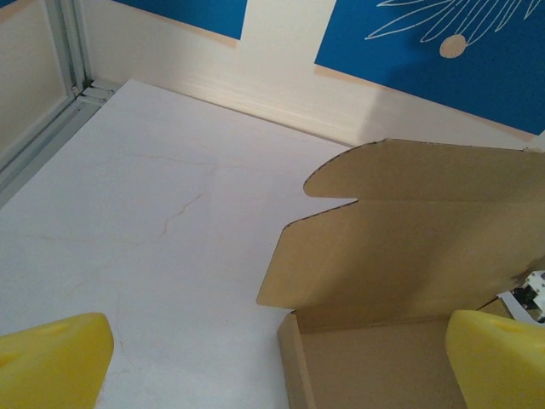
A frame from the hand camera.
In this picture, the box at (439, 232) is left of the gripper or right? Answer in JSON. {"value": "right"}
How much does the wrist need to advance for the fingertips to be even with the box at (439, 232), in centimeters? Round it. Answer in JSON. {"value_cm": 16}
